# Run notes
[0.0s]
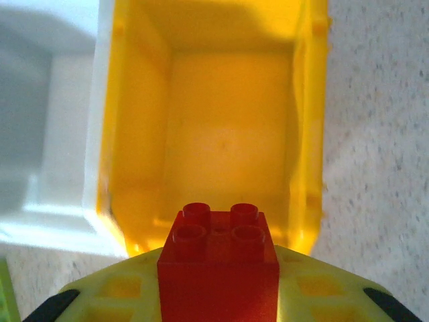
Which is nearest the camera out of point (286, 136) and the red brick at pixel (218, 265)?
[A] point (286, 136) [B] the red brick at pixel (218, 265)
B
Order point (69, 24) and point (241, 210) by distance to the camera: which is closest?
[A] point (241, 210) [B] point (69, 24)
A
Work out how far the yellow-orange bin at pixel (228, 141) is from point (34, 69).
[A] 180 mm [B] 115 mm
A
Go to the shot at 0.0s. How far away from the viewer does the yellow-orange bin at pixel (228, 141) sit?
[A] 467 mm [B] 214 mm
B
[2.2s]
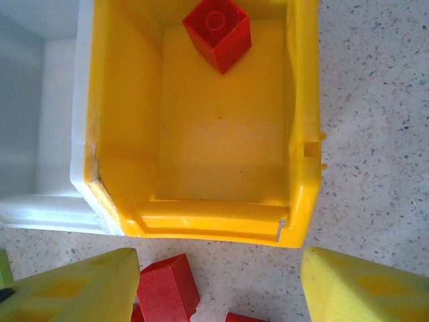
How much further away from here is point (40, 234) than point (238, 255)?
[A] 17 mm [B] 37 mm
B
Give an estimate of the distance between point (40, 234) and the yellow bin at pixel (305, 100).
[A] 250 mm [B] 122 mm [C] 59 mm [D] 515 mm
A
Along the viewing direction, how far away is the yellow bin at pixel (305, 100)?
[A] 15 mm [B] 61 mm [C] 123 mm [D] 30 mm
C
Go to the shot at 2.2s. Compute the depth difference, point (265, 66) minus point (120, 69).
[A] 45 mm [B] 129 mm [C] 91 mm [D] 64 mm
A
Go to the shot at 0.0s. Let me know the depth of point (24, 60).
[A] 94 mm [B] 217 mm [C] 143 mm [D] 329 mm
B
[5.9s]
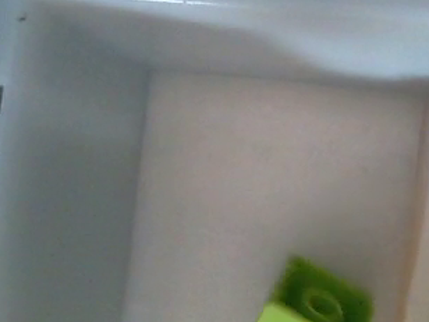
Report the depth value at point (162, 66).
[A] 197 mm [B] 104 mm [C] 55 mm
A
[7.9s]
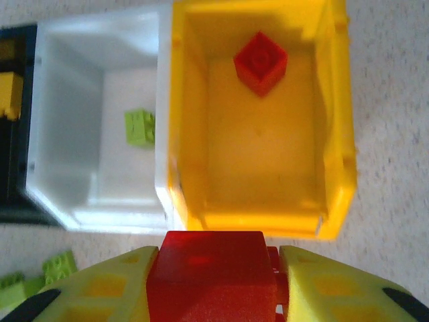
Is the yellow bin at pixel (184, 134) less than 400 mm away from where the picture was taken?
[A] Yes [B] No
A
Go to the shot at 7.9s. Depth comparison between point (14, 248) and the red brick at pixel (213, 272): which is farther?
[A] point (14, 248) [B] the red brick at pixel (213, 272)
A
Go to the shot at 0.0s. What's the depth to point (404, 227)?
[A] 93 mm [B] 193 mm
B
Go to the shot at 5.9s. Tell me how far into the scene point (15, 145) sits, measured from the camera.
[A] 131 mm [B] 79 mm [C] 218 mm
A
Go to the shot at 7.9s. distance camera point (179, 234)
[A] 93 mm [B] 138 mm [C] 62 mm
A
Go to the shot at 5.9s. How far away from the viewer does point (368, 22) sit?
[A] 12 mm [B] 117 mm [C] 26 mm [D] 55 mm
B
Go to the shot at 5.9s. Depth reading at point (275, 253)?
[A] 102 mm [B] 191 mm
B
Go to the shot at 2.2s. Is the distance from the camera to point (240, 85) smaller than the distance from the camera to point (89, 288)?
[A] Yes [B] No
B
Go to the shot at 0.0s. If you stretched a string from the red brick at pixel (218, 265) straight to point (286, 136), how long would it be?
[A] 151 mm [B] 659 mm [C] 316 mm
A
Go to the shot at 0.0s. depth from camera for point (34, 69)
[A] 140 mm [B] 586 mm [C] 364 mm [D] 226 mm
D
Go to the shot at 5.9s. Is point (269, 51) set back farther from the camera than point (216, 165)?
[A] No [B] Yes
A
